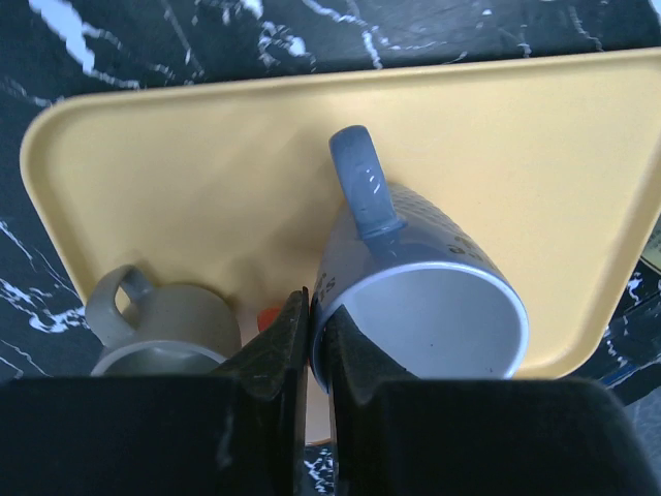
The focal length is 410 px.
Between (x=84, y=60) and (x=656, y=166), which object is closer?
(x=84, y=60)

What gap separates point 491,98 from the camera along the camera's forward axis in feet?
0.600

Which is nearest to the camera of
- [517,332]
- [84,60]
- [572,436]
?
[572,436]

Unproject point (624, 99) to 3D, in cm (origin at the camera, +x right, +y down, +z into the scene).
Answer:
(14.5, -7.3, 19.3)

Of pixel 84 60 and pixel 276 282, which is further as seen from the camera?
pixel 276 282

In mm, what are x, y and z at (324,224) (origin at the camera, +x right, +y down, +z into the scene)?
(1, -13, 205)

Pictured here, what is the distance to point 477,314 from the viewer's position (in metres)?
0.146

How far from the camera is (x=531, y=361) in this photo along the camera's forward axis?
0.967 ft

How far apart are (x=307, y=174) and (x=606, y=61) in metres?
0.141

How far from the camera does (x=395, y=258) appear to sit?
113mm

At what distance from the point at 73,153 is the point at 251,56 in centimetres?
8.4

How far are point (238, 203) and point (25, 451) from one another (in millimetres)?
166

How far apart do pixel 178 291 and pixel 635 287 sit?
0.966 ft

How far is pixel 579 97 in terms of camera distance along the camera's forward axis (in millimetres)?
189

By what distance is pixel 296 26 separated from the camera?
0.158 metres

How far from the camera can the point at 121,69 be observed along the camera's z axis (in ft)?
0.512

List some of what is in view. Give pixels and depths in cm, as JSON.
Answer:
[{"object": "grey-green cup", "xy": [165, 321], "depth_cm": 17.3}, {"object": "yellow tray", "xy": [538, 144], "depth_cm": 19.9}, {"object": "grey-blue cup", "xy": [434, 310], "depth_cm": 16.5}]

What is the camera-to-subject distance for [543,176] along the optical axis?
0.688 ft
